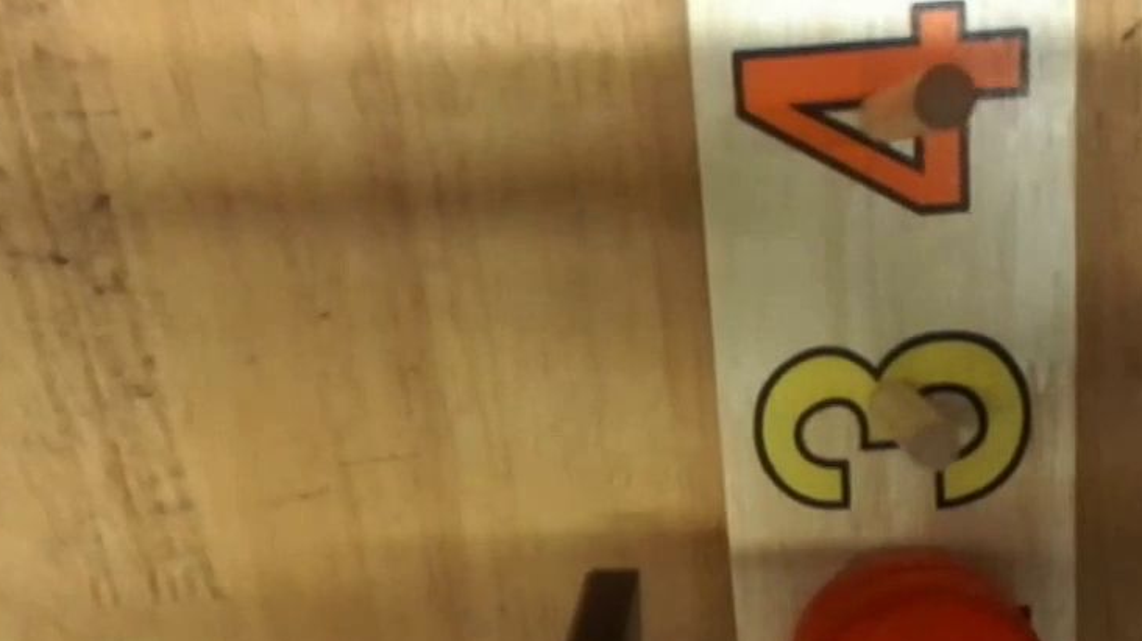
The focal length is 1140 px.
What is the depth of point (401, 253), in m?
0.177
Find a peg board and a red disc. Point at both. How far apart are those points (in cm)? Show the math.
Peg board: pixel (888, 248), depth ≈ 17.4 cm
Red disc: pixel (916, 633), depth ≈ 16.6 cm
Offset across the image ≈ 5.8 cm
Depth offset = 17.4 − 16.6 = 0.8 cm
Distance = √(offset across the image² + depth offset²) = √(5.8² + 0.8²) = 5.9 cm
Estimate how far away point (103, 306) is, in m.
0.179
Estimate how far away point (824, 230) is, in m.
0.173
